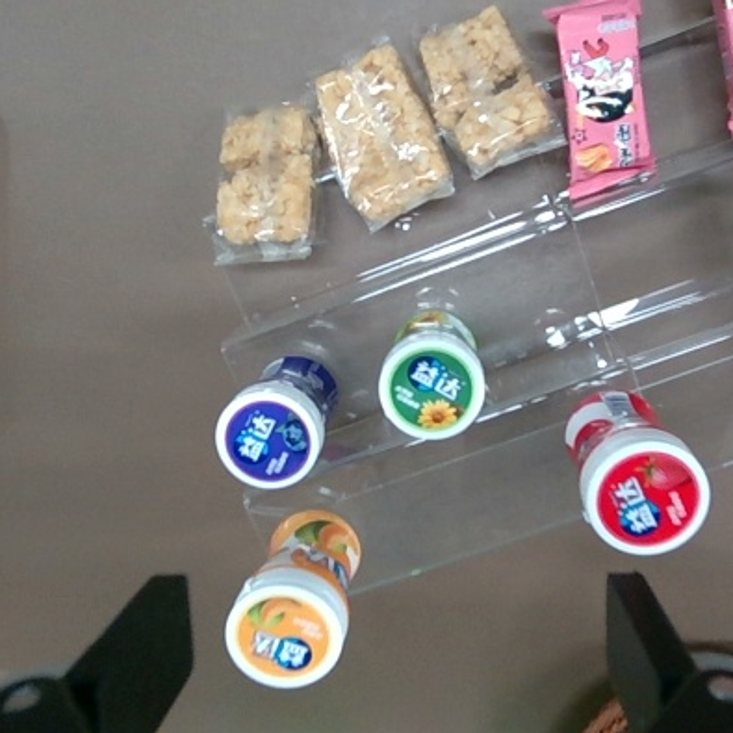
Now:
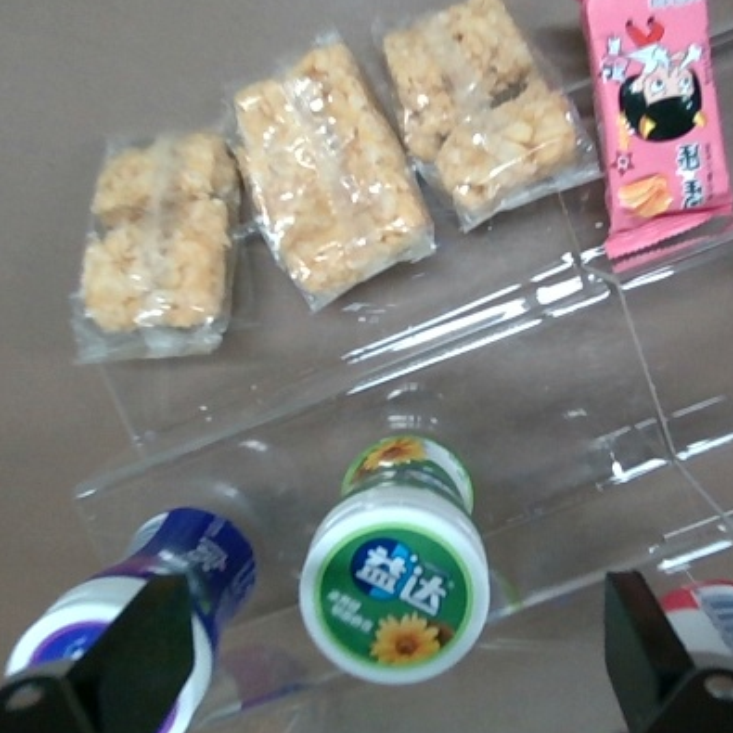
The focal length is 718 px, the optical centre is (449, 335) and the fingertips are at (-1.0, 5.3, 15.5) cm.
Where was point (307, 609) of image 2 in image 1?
[382, 396]
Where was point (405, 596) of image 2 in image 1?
[437, 389]
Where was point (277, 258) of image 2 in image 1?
[346, 196]
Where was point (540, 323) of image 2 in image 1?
[522, 241]
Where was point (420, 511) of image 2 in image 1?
[446, 342]
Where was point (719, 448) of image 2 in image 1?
[636, 323]
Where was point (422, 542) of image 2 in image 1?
[447, 359]
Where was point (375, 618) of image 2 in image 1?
[421, 402]
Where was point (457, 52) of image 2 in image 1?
[471, 55]
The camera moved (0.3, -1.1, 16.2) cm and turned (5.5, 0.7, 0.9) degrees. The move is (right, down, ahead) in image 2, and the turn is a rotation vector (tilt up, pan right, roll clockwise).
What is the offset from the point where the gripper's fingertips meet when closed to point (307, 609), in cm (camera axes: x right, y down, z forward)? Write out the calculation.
In image 1: (382, 396)
Lens distortion: small
Without the rotation = (382, 396) rotated by (-5.5, -0.7, -0.9) degrees = (374, 467)
Parallax in y = 467 − 609 = -142 px
Pixels from centre = 467 − 335 = 132 px
Depth = (focal length × move down − pixels from centre × move ahead) ÷ parallax = (718 × (-1.1) − 132 × 16.2) ÷ (-142) = (-789.8 − 2138.4) ÷ (-142) = -2928.2 ÷ (-142) = 20.6 cm
Right of the camera = (x − centre x) × depth ÷ focal length = (307 − 449) × 20.6 ÷ 718 = -4.1 cm
Down from the camera = (y − centre y) × depth ÷ focal length = (609 − 335) × 20.6 ÷ 718 = 7.9 cm
Offset = (right, down, depth) − fingertips = (-4.1, 7.9, 20.6) − (-1.0, 5.3, 15.5) = (-3.1, 2.6, 5.1) cm
If I closed now, would that point be between the fingertips? no
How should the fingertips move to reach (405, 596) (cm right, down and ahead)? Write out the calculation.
In image 1: (437, 389)
Lens distortion: small
Without the rotation = (437, 389) rotated by (-5.5, -0.7, -0.9) degrees = (429, 459)
Parallax in y = 459 − 596 = -137 px
Pixels from centre = 459 − 335 = 124 px
Depth = (focal length × move down − pixels from centre × move ahead) ÷ parallax = (718 × (-1.1) − 124 × 16.2) ÷ (-137) = (-789.8 − 2008.8) ÷ (-137) = -2798.6 ÷ (-137) = 20.4 cm
Right of the camera = (x − centre x) × depth ÷ focal length = (405 − 449) × 20.4 ÷ 718 = -1.3 cm
Down from the camera = (y − centre y) × depth ÷ focal length = (596 − 335) × 20.4 ÷ 718 = 7.4 cm
Offset = (right, down, depth) − fingertips = (-1.3, 7.4, 20.4) − (-1.0, 5.3, 15.5) = (-0.3, 2.1, 4.9) cm
If I closed now, would that point be between the fingertips? no
